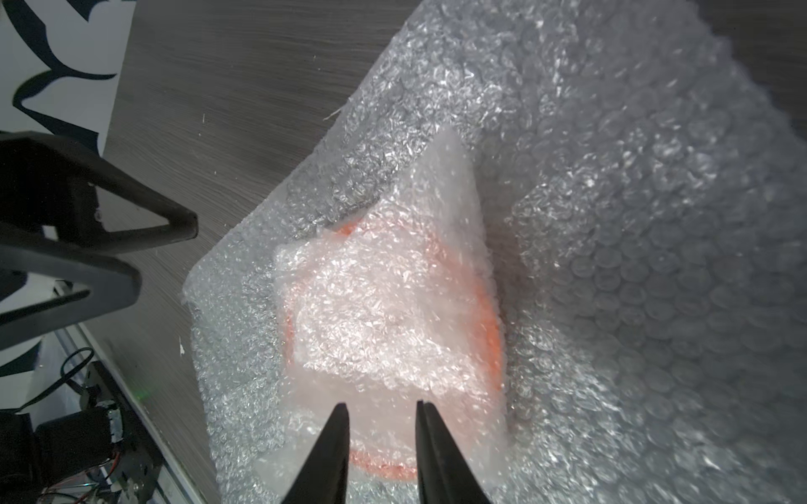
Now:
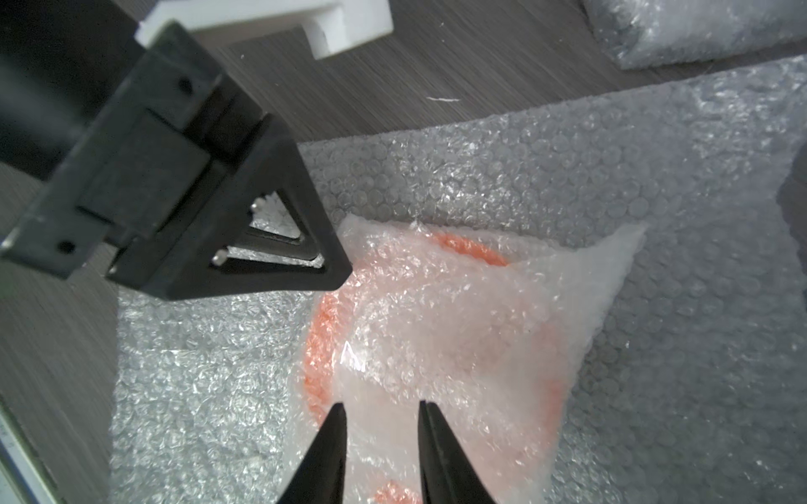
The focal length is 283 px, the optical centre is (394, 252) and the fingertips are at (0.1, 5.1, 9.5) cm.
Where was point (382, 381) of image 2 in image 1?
[332, 368]
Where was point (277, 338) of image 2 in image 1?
[280, 359]
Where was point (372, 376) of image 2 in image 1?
[325, 367]
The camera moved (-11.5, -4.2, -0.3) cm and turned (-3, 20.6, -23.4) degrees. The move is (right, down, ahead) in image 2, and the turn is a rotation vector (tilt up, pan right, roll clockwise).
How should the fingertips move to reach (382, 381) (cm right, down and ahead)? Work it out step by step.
Match in image 1: (332, 368)
Lens distortion: small
Without the rotation = (332, 368) rotated by (3, -20.6, 23.4) degrees = (167, 309)
Disparity in x = 167 − 382 = -215 px
Pixels from centre = 167 − 394 = -227 px
Depth = (focal length × move right − pixels from centre × move ahead) / disparity = (283 × (-11.5) − (-227) × (-0.3)) / (-215) = (-3254.5 − 68.1) / (-215) = -3322.6 / (-215) = 15.5 cm
Right of the camera ≈ -0.6 cm
Down from the camera ≈ 6.6 cm
Offset = (right, down, depth) − fingertips = (-0.6, 6.6, 15.5) − (0.1, 5.1, 9.5) = (-0.7, 1.5, 6.0) cm
Between the fingers? no
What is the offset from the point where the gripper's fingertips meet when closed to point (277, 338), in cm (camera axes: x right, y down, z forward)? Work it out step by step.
Match in image 1: (280, 359)
Lens distortion: small
Without the rotation = (280, 359) rotated by (3, -20.6, 23.4) degrees = (96, 278)
Disparity in x = 96 − 277 = -181 px
Pixels from centre = 96 − 394 = -298 px
Depth = (focal length × move right − pixels from centre × move ahead) / disparity = (283 × (-11.5) − (-298) × (-0.3)) / (-181) = (-3254.5 − 89.4) / (-181) = -3343.9 / (-181) = 18.5 cm
Right of the camera ≈ -7.6 cm
Down from the camera ≈ 5.2 cm
Offset = (right, down, depth) − fingertips = (-7.6, 5.2, 18.5) − (0.1, 5.1, 9.5) = (-7.7, 0.1, 9.0) cm
Between the fingers? no
